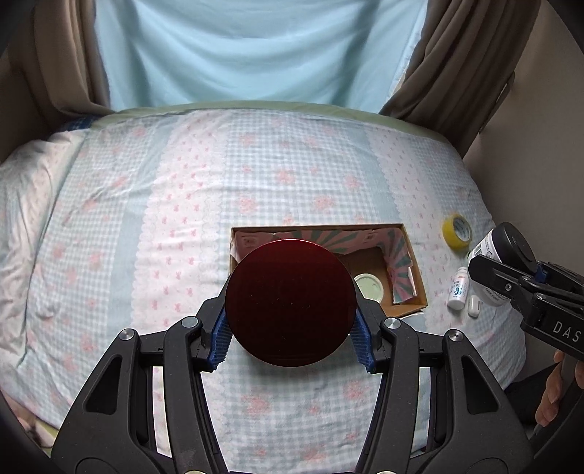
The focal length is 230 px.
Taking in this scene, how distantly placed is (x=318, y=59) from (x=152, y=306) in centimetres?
97.1

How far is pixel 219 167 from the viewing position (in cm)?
50.8

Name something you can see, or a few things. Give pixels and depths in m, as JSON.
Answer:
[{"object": "pale round lid", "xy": [368, 287], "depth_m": 0.380}, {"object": "red-lidded jar", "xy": [290, 302], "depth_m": 0.079}, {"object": "bed", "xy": [181, 219], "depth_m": 0.431}, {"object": "cardboard box", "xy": [408, 255], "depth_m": 0.369}]

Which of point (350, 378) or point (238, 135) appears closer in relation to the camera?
point (350, 378)

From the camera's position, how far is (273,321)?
0.255 feet

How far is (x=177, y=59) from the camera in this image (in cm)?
63.1

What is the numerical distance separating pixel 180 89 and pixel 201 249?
779 mm

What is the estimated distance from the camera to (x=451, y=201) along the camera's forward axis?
584mm

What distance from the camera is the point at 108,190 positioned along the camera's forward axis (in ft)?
1.41

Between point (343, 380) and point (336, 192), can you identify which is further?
point (336, 192)

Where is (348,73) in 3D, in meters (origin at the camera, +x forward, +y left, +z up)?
(0.785, -0.240, 0.640)

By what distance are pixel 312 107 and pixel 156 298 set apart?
70.8cm

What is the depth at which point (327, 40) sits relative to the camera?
64.7cm

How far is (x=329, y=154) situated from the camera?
0.58 m

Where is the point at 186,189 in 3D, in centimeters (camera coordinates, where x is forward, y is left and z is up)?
(46.6, 23.9, 7.7)

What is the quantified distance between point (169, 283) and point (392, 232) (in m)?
0.43

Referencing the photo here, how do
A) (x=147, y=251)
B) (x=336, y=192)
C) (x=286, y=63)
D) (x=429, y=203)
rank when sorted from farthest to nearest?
1. (x=286, y=63)
2. (x=429, y=203)
3. (x=336, y=192)
4. (x=147, y=251)

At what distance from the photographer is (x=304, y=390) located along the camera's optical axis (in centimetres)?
30.7
